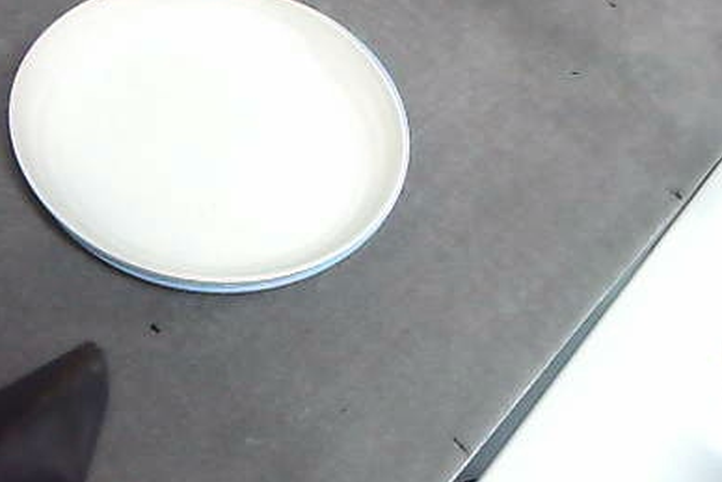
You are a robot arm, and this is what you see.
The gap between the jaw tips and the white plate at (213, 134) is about 0.374 meters.
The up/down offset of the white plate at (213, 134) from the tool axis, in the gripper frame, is 0.083 meters down.
